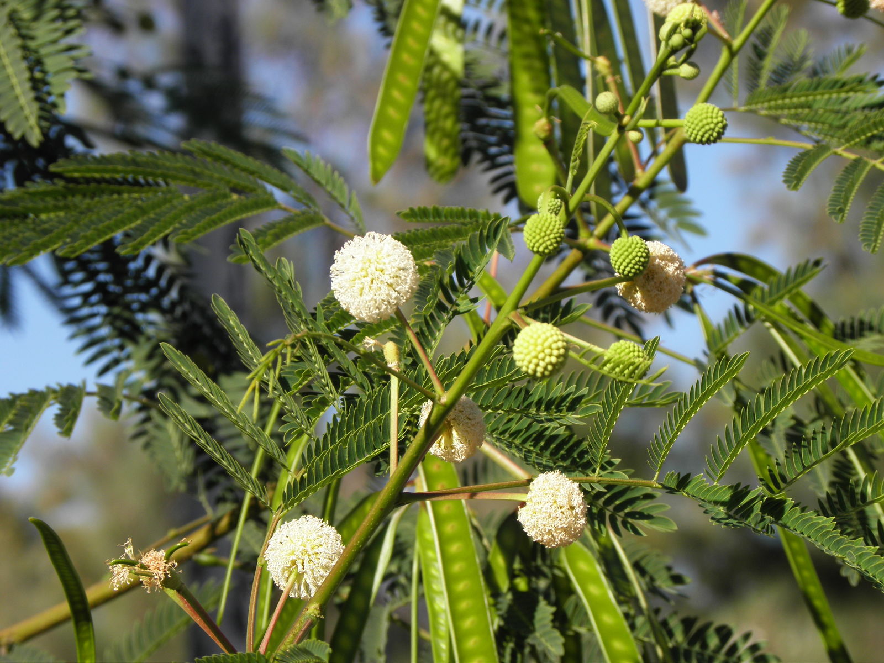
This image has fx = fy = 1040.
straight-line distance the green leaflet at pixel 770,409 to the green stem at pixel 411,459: 0.090 metres.
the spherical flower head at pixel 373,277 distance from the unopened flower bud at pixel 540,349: 0.044 metres.
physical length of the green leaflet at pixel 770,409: 0.045 metres.
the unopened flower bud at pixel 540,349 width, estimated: 0.012 metres.
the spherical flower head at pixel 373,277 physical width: 0.020 metres.
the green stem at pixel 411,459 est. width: 0.004 metres.
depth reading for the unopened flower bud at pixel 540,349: 0.228 metres.
